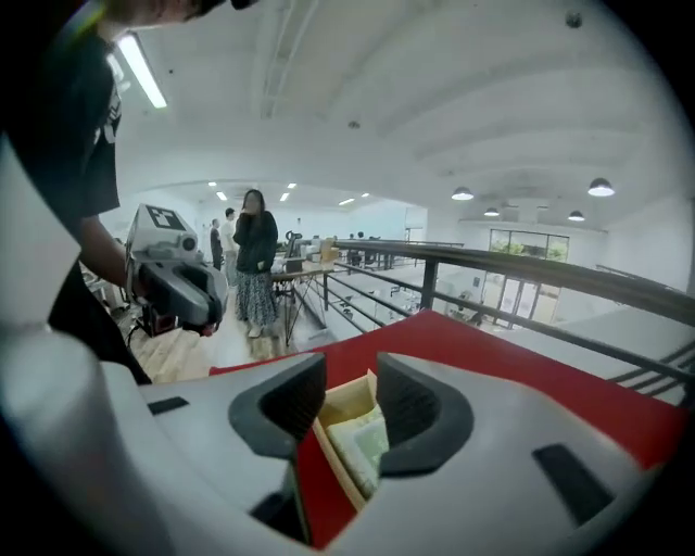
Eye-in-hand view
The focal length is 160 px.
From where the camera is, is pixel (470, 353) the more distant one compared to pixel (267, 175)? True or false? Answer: false
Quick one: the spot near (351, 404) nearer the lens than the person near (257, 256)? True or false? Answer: true
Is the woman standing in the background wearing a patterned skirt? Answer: Yes, she is wearing a patterned skirt.
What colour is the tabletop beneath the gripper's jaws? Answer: The tabletop is red.
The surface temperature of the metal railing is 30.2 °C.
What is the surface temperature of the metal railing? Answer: 30.2 °C
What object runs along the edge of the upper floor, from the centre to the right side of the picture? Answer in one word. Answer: Railing
